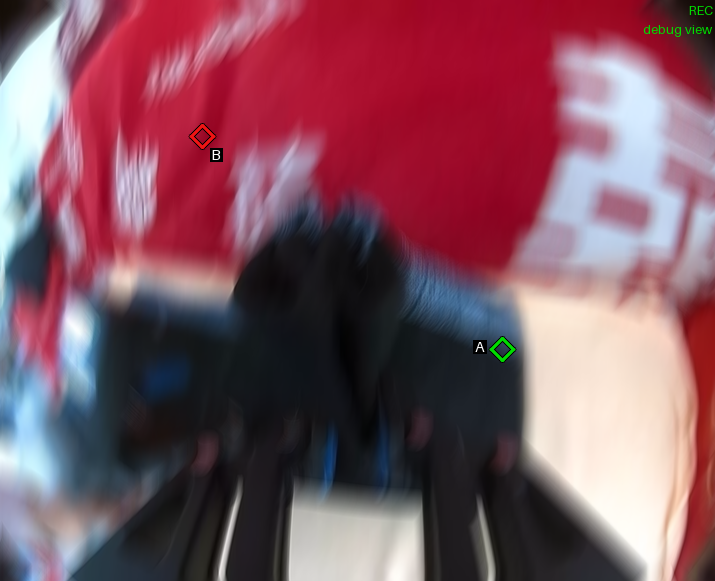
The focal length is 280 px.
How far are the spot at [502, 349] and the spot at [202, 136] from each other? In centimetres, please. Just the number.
42.5
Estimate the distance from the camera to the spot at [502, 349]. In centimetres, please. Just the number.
24.6
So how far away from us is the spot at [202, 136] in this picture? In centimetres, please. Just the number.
27.8
